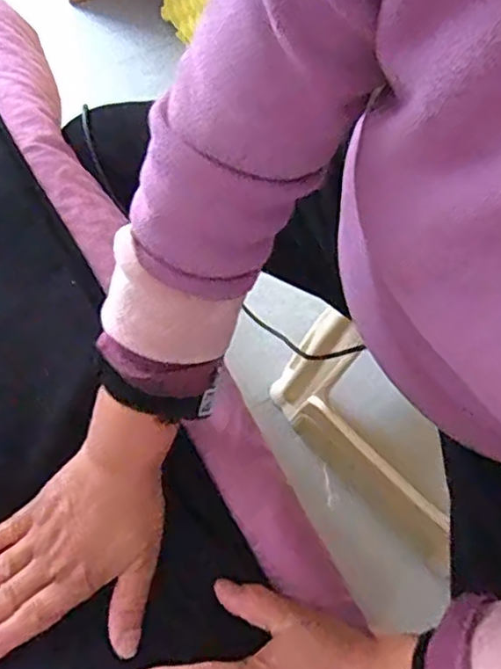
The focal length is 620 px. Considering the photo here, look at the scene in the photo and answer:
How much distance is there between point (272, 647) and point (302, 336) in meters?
0.57

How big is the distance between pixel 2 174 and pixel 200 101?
0.994ft

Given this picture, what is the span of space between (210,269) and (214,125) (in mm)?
89

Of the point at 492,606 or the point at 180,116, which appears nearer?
the point at 180,116

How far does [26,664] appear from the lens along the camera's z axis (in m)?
0.44

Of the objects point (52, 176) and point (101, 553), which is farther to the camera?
point (52, 176)

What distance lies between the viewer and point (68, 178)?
0.53 metres

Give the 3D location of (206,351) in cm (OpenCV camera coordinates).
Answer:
(-2.8, 0.9, 38.7)

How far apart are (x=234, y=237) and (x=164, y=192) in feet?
0.16

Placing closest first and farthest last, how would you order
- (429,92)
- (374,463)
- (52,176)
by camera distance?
(429,92) → (52,176) → (374,463)

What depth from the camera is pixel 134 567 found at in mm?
424

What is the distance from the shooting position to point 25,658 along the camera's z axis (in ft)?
1.46

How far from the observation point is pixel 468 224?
0.25m

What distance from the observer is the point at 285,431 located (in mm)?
1013

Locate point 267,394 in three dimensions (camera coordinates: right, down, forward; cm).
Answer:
(2.6, 9.2, 102.4)

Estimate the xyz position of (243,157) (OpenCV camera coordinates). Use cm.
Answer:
(-0.4, -9.2, 31.1)

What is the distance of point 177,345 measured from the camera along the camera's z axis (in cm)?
37.4

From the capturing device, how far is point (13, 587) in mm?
433

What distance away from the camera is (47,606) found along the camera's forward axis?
1.404ft

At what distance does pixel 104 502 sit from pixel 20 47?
49.9 centimetres

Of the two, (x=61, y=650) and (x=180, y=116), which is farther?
(x=61, y=650)

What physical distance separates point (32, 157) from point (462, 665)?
482mm

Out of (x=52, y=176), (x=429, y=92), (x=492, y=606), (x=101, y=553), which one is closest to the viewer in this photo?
(x=429, y=92)
